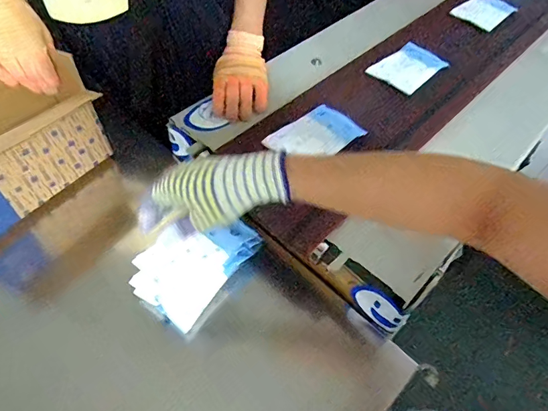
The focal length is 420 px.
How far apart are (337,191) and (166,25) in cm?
41.3

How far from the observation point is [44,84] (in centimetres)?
59.2

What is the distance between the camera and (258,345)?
66.1 cm

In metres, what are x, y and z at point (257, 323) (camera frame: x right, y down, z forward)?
(-0.025, 0.183, 0.657)

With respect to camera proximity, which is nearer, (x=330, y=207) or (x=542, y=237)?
(x=542, y=237)

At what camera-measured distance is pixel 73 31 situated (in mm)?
611

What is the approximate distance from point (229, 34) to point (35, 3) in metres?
0.283

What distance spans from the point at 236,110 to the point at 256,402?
1.480 ft

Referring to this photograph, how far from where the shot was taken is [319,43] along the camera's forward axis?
42.65 inches

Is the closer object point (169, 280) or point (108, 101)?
point (169, 280)

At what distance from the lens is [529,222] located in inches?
13.06

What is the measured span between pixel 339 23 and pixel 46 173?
0.775 m

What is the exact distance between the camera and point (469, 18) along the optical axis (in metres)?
0.824

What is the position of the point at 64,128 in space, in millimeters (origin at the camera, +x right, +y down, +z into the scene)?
(-288, -106, 585)

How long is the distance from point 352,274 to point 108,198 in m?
0.409

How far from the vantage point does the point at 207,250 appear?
520mm

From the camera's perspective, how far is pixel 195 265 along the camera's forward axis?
517 mm

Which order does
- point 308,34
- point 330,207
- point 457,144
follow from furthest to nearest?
point 457,144, point 308,34, point 330,207

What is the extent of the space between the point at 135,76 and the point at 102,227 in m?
0.247

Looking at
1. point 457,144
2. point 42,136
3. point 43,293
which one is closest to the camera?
point 42,136

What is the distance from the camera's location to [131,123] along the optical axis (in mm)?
694

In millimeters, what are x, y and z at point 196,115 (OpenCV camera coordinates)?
(-115, -134, 632)

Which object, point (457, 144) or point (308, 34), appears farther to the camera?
point (457, 144)
